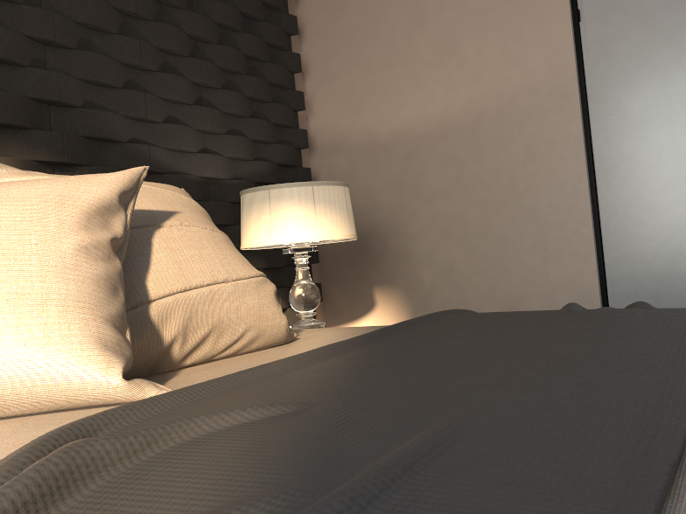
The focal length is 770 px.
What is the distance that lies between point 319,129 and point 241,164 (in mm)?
760

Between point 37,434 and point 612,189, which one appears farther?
point 612,189

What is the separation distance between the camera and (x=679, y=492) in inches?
22.9

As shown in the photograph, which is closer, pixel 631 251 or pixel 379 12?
pixel 631 251

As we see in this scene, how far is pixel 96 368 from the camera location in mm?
1089

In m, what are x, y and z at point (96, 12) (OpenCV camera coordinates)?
(-0.85, -0.86, 2.77)

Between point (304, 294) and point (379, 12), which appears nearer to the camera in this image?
point (304, 294)

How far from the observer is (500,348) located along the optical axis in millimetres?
1169

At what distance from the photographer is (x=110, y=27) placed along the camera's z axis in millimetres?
2834

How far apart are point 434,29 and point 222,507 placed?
3.55m

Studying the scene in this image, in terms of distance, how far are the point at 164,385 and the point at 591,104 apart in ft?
9.27

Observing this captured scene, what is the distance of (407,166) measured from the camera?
393 cm

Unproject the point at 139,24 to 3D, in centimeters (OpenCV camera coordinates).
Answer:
(-77, -89, 302)

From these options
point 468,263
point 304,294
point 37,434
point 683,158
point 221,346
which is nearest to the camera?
point 37,434

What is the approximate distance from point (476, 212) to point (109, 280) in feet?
9.04

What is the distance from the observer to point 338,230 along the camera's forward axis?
2.96 m

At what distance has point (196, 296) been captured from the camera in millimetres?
1457

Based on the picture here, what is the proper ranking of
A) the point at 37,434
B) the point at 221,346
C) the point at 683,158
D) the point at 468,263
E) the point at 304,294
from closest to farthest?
the point at 37,434 < the point at 221,346 < the point at 304,294 < the point at 683,158 < the point at 468,263

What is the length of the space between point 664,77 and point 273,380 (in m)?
2.95

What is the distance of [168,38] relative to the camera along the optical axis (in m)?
3.10

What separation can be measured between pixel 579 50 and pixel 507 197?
782 mm

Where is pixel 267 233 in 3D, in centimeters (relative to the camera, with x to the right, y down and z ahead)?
(-28, -9, 292)

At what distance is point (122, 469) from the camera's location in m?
0.71
